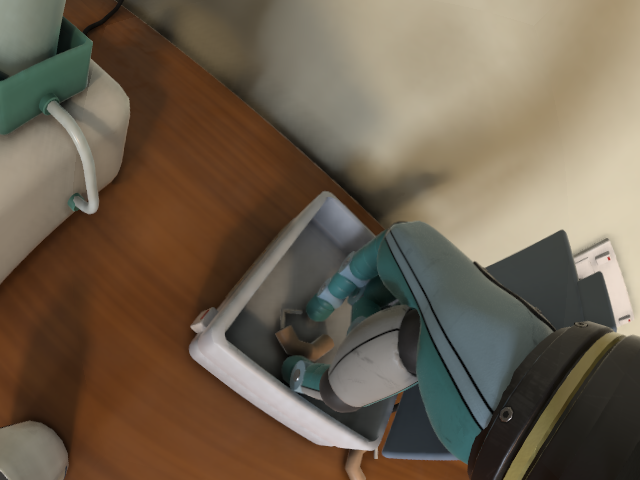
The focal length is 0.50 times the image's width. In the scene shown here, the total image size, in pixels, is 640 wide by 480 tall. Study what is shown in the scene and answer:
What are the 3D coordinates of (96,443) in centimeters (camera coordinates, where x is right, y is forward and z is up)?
(-12.7, 12.2, -11.6)

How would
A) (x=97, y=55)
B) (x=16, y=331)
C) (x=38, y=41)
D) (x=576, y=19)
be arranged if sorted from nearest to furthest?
(x=38, y=41) → (x=16, y=331) → (x=576, y=19) → (x=97, y=55)

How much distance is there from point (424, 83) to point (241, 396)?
29.6 centimetres

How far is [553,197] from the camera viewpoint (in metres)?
0.27

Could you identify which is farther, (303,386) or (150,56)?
(150,56)

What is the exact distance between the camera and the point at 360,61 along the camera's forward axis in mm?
265

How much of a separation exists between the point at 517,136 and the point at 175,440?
1.194 feet

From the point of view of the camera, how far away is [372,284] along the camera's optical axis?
0.17 m

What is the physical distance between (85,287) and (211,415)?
0.11 meters

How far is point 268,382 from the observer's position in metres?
0.14

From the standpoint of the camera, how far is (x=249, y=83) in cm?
32.2

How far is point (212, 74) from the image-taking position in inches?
12.98

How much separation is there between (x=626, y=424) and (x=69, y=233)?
0.841 feet

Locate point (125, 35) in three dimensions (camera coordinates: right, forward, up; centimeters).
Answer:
(-21.9, 25.7, 23.0)

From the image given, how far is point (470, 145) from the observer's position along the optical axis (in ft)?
0.91

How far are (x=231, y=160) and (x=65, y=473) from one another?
0.27 m

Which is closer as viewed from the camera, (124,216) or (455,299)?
(455,299)

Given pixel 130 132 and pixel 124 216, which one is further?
pixel 130 132

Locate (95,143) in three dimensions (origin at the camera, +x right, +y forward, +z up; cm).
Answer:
(-12.0, 13.4, 5.1)

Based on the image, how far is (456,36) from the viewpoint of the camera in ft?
0.71

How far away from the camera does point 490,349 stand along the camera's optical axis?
0.07 m

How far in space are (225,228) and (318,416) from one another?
0.506 feet

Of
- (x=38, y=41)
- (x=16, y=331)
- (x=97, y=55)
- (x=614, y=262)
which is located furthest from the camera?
(x=614, y=262)
